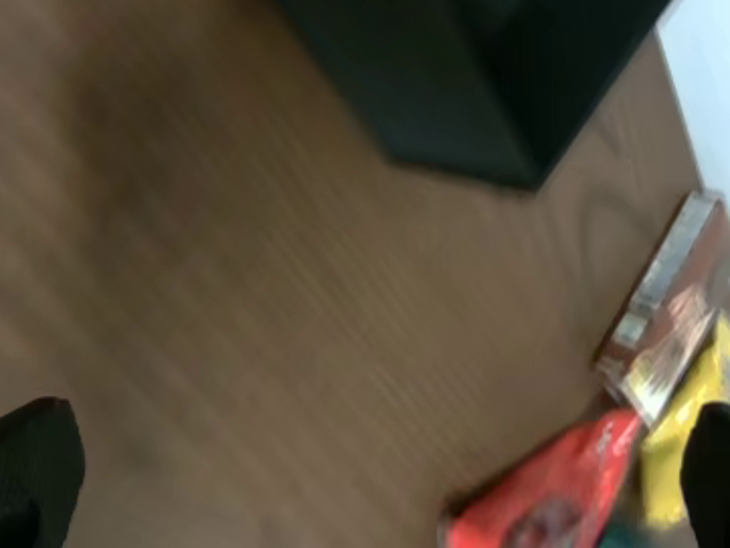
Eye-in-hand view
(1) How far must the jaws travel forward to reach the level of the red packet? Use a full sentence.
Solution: In the gripper's forward direction, the gap from the tips to the red packet measures 182 millimeters.
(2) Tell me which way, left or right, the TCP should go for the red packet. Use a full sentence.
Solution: In the photo, the red packet is found to the right of the gripper.
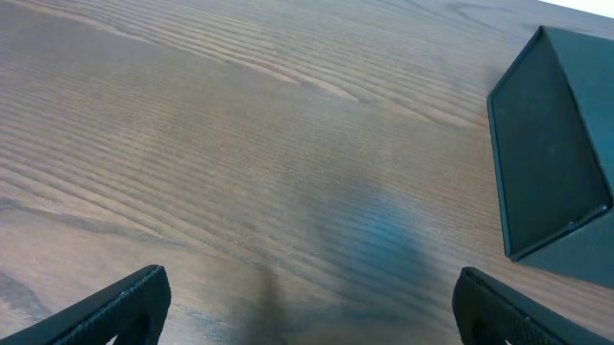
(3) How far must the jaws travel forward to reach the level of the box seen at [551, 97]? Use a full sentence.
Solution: In the gripper's forward direction, the gap from the tips to the box measures 155 millimeters.
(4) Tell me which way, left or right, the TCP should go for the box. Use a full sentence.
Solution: In the photo, the box is found to the right of the gripper.
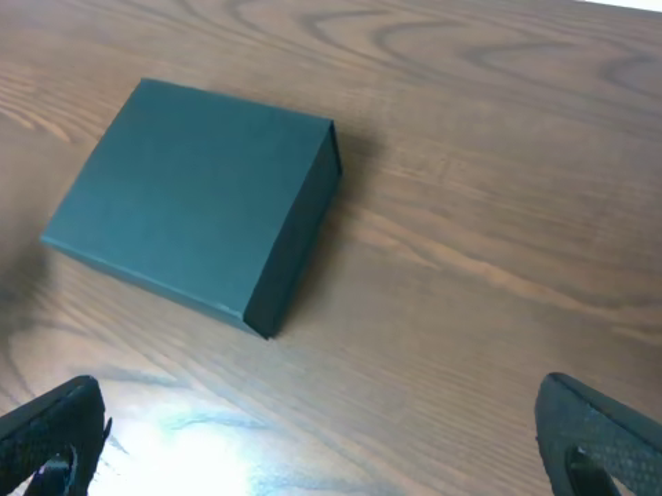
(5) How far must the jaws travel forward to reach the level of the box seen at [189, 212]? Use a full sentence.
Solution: In the gripper's forward direction, the gap from the tips to the box measures 266 millimeters.
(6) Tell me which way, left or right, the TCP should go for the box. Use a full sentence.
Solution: In the photo, the box is found to the left of the gripper.
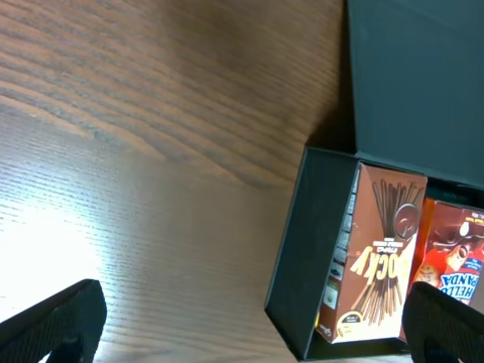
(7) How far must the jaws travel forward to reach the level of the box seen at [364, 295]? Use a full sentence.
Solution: In the gripper's forward direction, the gap from the tips to the box seen at [364, 295] measures 134 millimeters.
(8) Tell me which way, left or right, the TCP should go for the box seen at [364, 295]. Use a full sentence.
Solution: In the photo, the box seen at [364, 295] is found to the right of the gripper.
